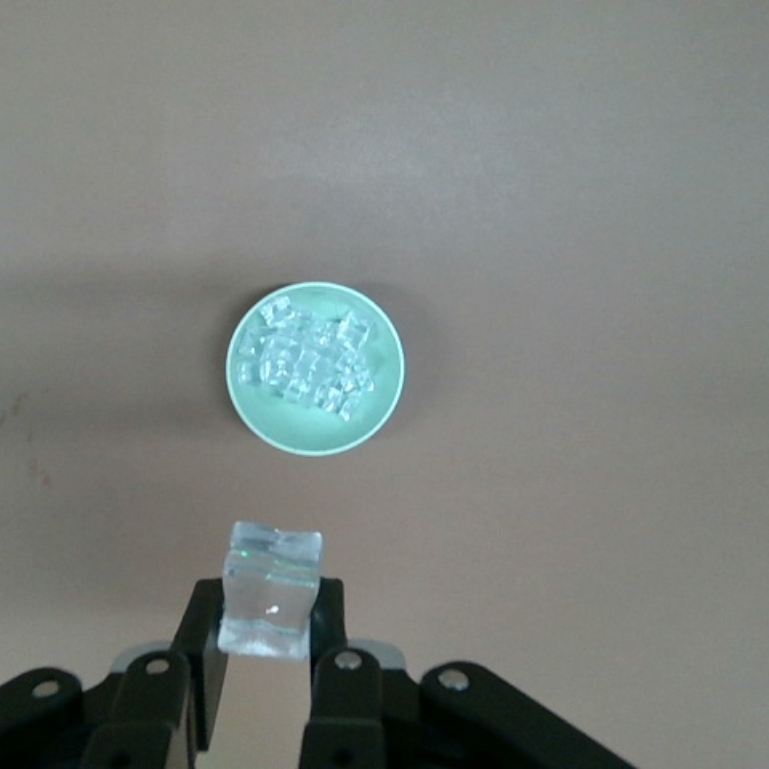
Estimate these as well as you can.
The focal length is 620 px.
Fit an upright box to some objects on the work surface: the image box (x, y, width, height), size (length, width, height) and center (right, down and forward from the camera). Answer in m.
1. mint green bowl: [226, 282, 179, 175], [0.136, 0.135, 0.039], [-0.056, -0.015, 0.498] m

